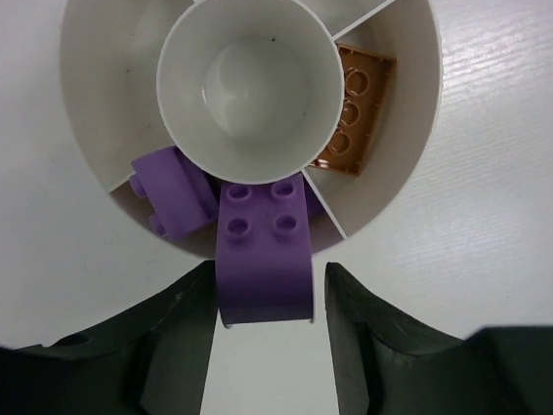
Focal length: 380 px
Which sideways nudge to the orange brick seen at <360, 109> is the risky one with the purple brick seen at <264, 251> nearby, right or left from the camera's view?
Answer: Left.
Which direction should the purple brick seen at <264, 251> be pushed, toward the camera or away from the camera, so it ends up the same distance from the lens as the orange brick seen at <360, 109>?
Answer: Away from the camera.
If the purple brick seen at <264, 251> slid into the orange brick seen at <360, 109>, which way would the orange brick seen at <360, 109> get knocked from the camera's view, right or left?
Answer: Right.
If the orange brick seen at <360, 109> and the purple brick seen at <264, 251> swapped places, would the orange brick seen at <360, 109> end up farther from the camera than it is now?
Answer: No.
